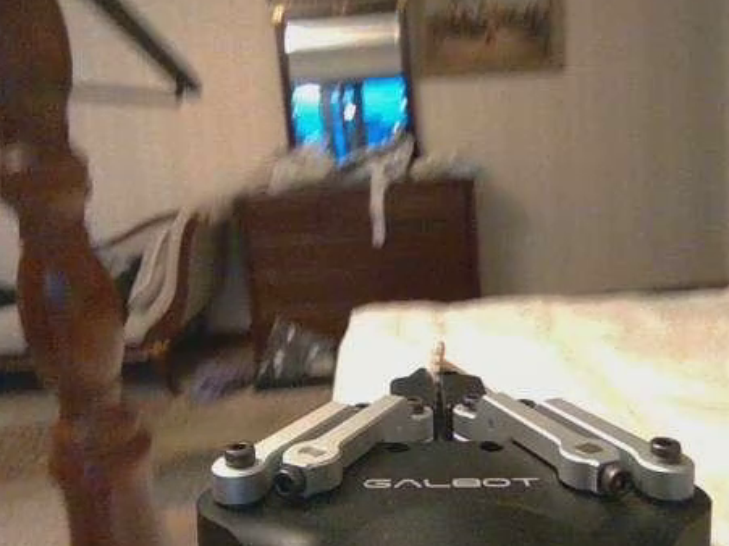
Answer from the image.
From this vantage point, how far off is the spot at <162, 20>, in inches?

The depth is 134.8 inches.

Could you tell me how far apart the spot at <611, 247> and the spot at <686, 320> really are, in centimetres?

Close to 232.7 centimetres.

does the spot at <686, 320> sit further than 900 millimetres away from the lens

Yes.

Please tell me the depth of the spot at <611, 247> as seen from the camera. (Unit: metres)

It's about 3.667 metres away.

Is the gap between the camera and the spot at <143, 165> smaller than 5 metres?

Yes.

